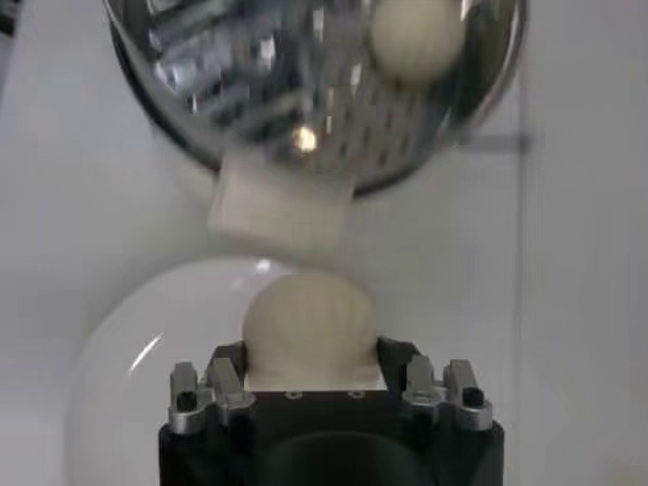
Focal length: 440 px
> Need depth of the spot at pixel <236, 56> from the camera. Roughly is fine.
33 cm.
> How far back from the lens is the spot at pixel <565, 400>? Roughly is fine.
The spot at pixel <565, 400> sits about 47 cm away.
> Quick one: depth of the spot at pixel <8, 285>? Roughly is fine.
About 39 cm from the camera.
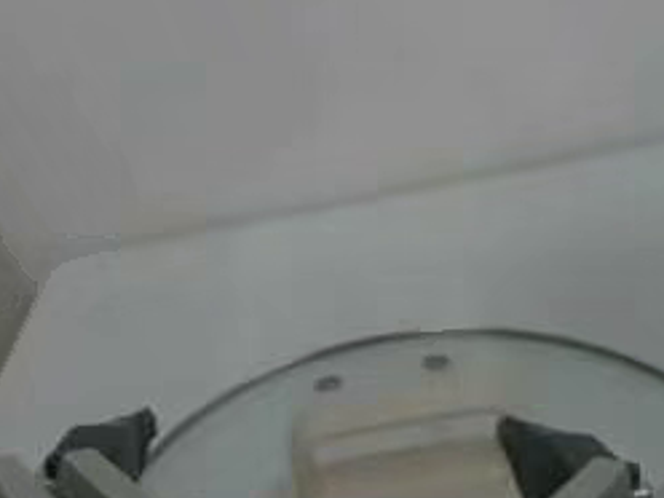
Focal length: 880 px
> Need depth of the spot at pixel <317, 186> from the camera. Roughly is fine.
64 cm.
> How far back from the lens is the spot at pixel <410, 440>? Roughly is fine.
The spot at pixel <410, 440> sits about 33 cm away.
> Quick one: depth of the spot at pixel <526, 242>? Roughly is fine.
About 54 cm from the camera.
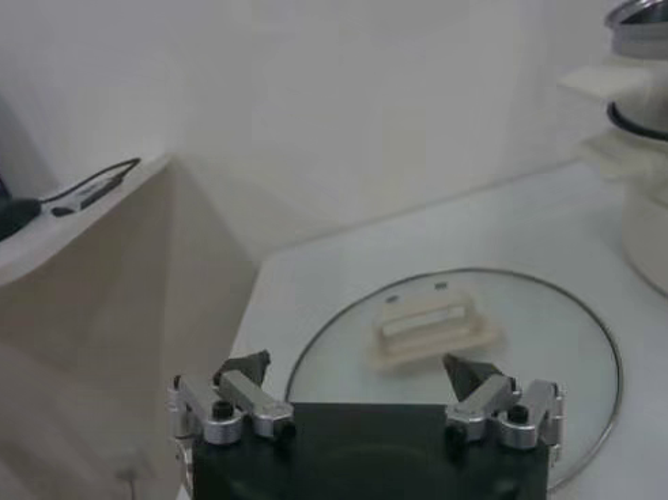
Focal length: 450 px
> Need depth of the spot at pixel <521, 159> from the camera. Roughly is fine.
64 cm.
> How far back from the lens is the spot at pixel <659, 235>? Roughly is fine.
The spot at pixel <659, 235> sits about 35 cm away.
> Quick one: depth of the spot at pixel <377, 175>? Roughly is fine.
About 66 cm from the camera.
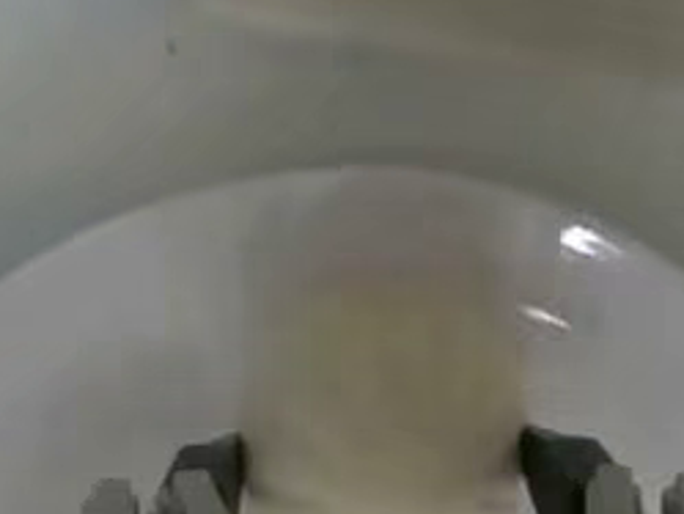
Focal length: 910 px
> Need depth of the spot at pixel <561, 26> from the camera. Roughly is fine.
27 cm.
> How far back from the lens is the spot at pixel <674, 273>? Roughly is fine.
The spot at pixel <674, 273> sits about 25 cm away.
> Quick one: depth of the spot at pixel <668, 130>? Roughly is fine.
About 27 cm from the camera.
